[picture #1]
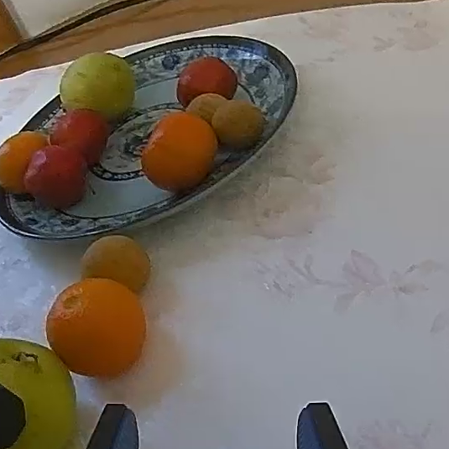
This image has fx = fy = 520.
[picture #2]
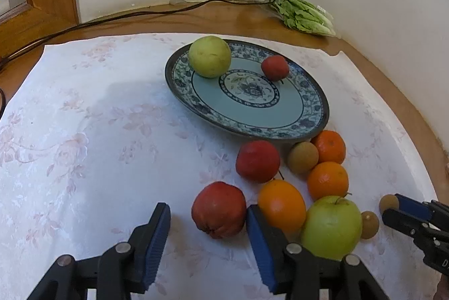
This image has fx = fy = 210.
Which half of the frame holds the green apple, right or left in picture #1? Left.
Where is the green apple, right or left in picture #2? Right.
